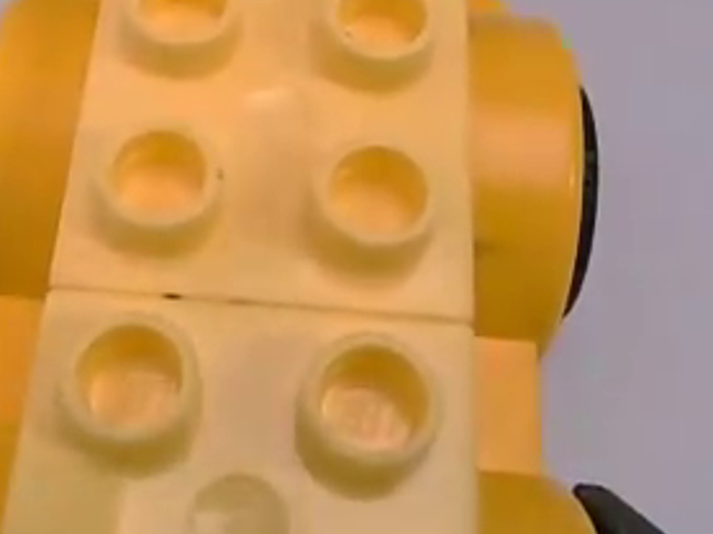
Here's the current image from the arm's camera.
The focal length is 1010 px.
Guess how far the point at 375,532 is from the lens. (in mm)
69 mm
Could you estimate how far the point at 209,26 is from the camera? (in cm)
8.0 cm
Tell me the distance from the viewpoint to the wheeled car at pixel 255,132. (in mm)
79 mm
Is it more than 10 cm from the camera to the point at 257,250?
no
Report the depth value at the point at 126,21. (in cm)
8.1 cm
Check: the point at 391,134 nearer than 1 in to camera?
no
